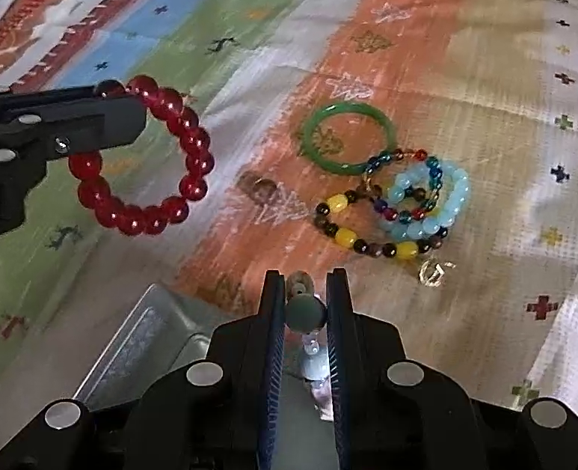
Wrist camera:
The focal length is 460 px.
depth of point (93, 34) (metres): 0.505
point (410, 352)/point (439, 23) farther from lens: point (439, 23)
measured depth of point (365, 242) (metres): 0.306
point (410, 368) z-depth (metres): 0.080
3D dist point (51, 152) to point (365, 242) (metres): 0.221
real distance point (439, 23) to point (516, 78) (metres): 0.112
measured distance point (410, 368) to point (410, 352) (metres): 0.191
